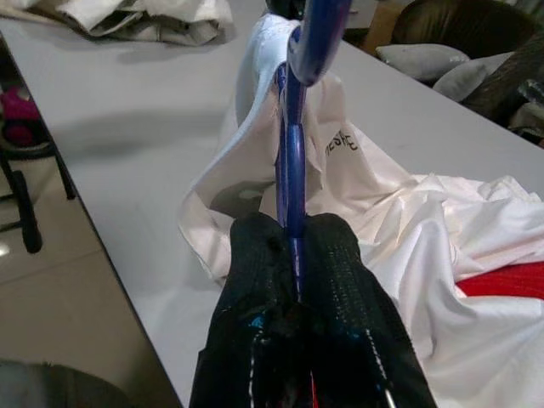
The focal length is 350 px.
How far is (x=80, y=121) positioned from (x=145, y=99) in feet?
0.313

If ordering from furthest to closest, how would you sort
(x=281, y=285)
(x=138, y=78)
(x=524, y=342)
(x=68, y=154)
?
(x=138, y=78) > (x=68, y=154) > (x=524, y=342) > (x=281, y=285)

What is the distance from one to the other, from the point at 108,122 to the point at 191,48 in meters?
0.289

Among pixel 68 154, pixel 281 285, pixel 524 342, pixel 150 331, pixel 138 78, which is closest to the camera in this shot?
pixel 281 285

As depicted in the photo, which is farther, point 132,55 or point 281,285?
point 132,55

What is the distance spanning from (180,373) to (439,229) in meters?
0.200

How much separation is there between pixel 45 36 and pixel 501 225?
2.343 feet

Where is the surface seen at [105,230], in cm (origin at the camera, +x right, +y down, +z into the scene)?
(-14.6, 2.6, 30.3)

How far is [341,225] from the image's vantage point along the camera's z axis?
0.085 m

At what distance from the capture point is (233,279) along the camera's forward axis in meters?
0.071

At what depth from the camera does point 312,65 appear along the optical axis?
0.065 meters

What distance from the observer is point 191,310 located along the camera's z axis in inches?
10.44

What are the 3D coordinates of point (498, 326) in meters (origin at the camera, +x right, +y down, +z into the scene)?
(0.121, 0.067, 0.186)

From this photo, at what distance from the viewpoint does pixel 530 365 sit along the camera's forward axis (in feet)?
0.580

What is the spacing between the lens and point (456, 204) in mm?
343

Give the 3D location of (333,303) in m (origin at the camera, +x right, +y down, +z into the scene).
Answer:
(0.011, 0.018, 0.063)

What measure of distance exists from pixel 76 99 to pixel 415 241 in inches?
17.55

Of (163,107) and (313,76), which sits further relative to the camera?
(163,107)

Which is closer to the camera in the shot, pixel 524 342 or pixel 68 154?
pixel 524 342

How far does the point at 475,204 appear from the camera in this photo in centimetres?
33.2

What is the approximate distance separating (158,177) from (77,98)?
0.196 metres

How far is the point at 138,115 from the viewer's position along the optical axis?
447 millimetres

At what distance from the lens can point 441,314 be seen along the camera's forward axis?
19.2 centimetres
